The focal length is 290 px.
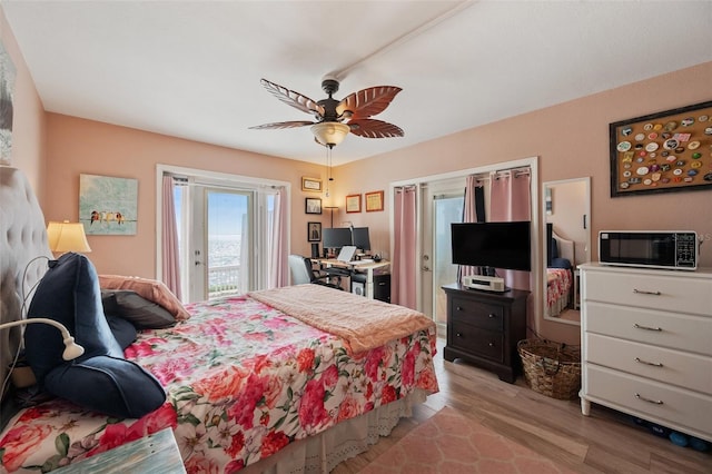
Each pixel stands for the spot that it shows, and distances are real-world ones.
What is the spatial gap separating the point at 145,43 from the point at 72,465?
7.30ft

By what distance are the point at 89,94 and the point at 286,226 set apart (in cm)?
268

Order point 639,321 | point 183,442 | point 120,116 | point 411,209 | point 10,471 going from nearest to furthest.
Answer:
point 10,471
point 183,442
point 639,321
point 120,116
point 411,209

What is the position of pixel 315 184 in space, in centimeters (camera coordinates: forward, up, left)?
(501, 92, 71)

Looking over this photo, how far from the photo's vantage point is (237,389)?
126 centimetres

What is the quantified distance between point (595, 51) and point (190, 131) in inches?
152

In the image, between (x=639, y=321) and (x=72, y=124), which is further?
(x=72, y=124)

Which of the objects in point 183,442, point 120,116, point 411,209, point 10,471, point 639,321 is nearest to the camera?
point 10,471

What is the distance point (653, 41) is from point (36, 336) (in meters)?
3.44

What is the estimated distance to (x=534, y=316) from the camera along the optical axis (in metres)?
2.81

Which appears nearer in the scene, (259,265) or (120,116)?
(120,116)

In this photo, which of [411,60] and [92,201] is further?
[92,201]

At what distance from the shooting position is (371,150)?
424cm

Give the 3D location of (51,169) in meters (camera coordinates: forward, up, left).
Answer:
(2.85, 0.67, 3.03)

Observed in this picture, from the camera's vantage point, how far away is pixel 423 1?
1500mm

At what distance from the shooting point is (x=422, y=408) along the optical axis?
2207 millimetres

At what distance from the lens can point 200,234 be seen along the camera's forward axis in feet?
13.0

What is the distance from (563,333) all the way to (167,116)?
4.42m

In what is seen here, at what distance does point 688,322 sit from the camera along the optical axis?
175cm

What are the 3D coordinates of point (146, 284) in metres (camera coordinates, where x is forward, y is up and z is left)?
(1.91, -0.31, 1.40)

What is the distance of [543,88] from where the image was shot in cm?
239

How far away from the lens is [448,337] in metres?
3.03

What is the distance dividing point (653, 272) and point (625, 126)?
48.6 inches
